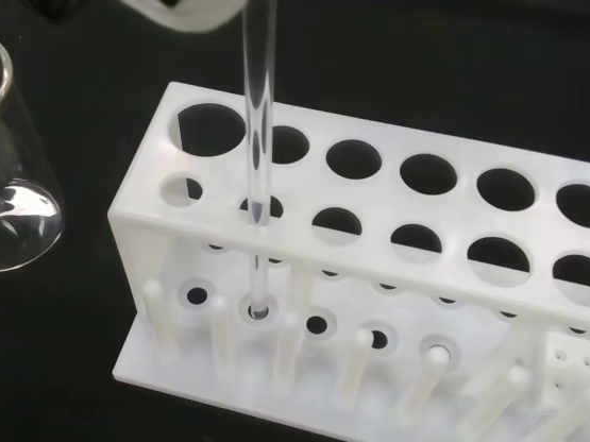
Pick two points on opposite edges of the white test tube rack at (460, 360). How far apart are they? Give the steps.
Actual span ≈ 13.2 cm
Edge pixels: (335, 437), (395, 126)
Apparent span = √((395 − 335)² + (437 − 126)²) = 317 px
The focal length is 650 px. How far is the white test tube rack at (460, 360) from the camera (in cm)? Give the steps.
Depth = focal length × actual span ÷ apparent span = 650 × 13.2 ÷ 317 = 27.1 cm
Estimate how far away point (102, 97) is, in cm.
38.5
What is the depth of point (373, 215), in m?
0.23
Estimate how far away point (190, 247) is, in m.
0.33
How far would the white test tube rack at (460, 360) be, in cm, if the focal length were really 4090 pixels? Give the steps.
Depth = focal length × actual span ÷ apparent span = 4090 × 13.2 ÷ 317 = 170.3 cm
